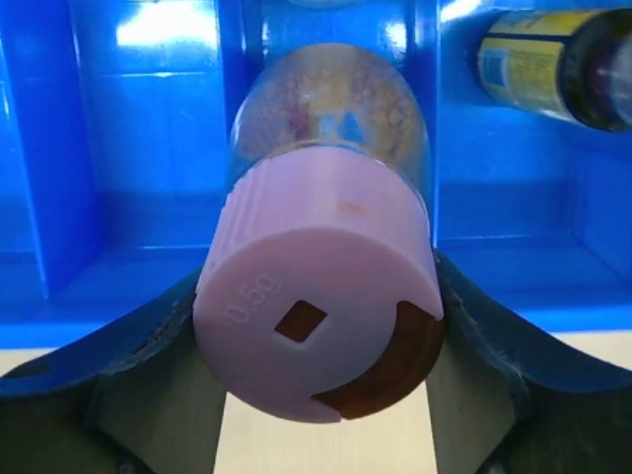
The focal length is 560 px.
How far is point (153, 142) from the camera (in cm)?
27.5
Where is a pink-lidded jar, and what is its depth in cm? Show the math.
Pixel: (319, 310)
Opposite edges: (216, 233), (430, 233)
Span in pixels = 430 - 216 = 214 px
Physical span ≈ 4.2 cm
Depth = focal length · physical span / span in pixels = 560 · 4.2 / 214 = 11.0 cm
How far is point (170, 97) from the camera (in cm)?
27.0
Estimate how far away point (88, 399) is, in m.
0.061
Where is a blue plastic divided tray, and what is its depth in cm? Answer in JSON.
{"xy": [88, 23], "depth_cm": 26.0}
